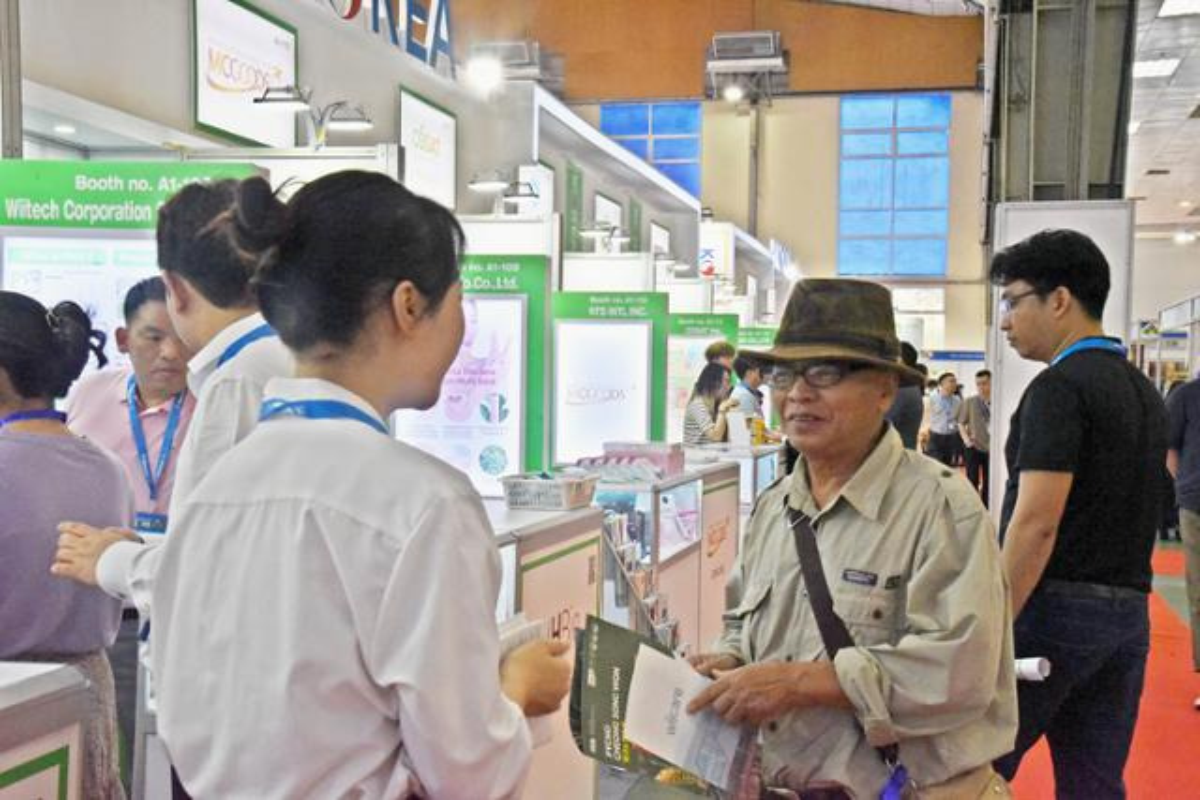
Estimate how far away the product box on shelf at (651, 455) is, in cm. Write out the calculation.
Opposite edges: (603, 458), (685, 458)
Physical span ≈ 29.7 cm
Span in the image = 685 - 603 = 82 px
Focal length ≈ 1240 px
Distance from the camera = focal length × physical span / span in the image = 1240 × 29.7 / 82 = 449.1 cm
